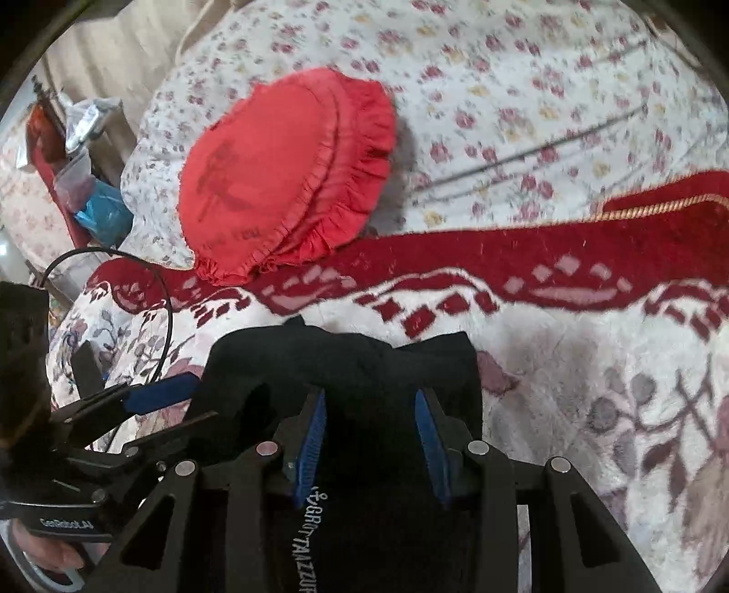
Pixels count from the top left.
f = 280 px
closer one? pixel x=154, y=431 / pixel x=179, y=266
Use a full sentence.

Of pixel x=179, y=266 and pixel x=154, y=431, the one nearer the lens is pixel x=154, y=431.

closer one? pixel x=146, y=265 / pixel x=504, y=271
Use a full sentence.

Of pixel x=504, y=271 and pixel x=146, y=265, the one nearer the lens is pixel x=504, y=271.

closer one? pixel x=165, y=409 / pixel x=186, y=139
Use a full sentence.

Of pixel x=186, y=139 and pixel x=165, y=409, the one nearer the lens is pixel x=165, y=409.

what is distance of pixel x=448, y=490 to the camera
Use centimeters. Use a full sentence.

From where the picture was taken, pixel x=448, y=490 is about 6.7 cm away.

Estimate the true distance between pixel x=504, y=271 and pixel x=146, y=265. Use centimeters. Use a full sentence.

From pixel x=504, y=271 to pixel x=146, y=265 it is 72.2 cm.

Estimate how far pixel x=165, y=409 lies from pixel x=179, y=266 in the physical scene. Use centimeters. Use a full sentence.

The estimated distance from pixel x=165, y=409 to pixel x=179, y=266 is 44.2 cm.

